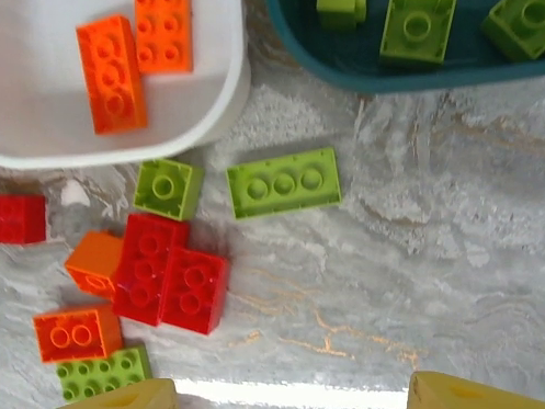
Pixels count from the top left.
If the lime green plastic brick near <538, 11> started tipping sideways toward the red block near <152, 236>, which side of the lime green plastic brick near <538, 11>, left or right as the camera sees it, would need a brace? left
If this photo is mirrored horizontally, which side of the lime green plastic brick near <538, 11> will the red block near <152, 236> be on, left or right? right
